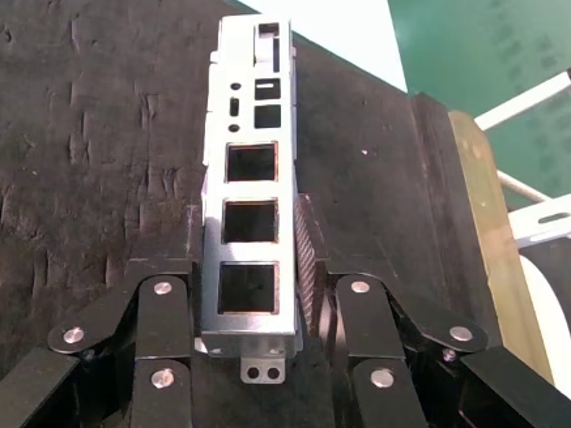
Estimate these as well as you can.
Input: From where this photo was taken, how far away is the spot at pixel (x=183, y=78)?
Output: From the lens, the spot at pixel (x=183, y=78) is about 9.6 inches away.
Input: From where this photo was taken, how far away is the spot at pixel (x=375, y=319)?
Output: From the lens, the spot at pixel (x=375, y=319) is about 4.4 inches away.
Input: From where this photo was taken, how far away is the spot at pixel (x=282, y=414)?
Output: From the lens, the spot at pixel (x=282, y=414) is about 8.5 inches away.
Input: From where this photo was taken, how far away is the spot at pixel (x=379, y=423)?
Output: From the lens, the spot at pixel (x=379, y=423) is about 3.4 inches away.
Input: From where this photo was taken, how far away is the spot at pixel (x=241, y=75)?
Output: From the lens, the spot at pixel (x=241, y=75) is about 7.6 inches away.
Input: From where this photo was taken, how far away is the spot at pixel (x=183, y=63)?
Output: From the lens, the spot at pixel (x=183, y=63) is about 9.8 inches away.
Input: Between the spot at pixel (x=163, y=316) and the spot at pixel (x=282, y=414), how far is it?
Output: A straight line from the spot at pixel (x=282, y=414) to the spot at pixel (x=163, y=316) would be 4.8 inches long.
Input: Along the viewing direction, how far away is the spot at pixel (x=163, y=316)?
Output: The depth at the spot at pixel (x=163, y=316) is 4.3 inches.
